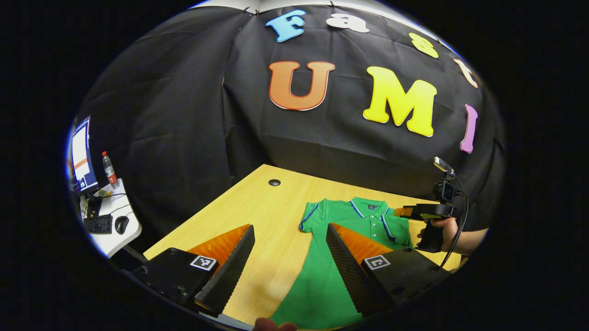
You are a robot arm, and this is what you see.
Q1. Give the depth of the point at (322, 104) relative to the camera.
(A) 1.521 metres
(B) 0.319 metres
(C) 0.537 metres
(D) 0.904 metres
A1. C

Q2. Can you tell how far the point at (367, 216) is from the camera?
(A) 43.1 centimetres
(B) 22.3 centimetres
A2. A

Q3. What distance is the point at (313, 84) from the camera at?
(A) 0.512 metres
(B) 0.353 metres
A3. A

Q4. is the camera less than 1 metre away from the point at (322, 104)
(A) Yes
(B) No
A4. A

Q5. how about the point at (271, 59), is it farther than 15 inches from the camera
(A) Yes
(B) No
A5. A

